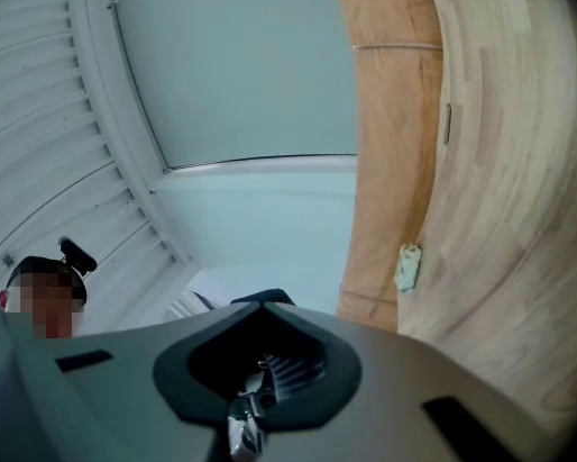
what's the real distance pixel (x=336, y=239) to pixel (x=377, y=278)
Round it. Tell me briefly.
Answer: Estimated: 12in.
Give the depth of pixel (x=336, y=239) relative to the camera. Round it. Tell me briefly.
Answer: Depth: 35in.
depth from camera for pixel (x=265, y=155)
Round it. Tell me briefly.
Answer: Depth: 35in.
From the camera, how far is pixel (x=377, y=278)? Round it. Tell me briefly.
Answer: Looks like 34in.
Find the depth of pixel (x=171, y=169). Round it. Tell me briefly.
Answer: It's roughly 48in from the lens.
